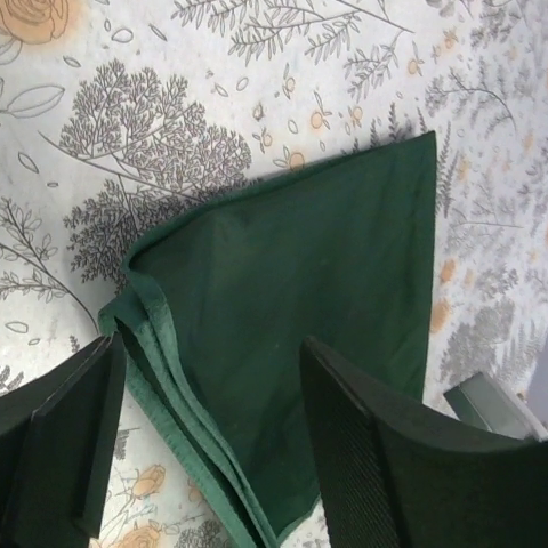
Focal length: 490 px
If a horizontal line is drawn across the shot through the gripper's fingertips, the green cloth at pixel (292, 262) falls above it.
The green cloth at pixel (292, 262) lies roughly 115 mm from the fingertips.
